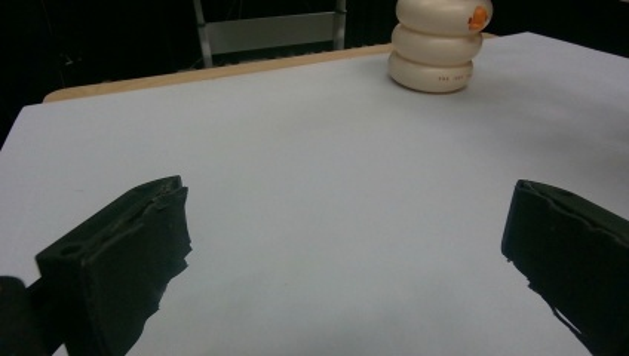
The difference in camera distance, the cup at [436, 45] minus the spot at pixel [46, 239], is 15 cm.
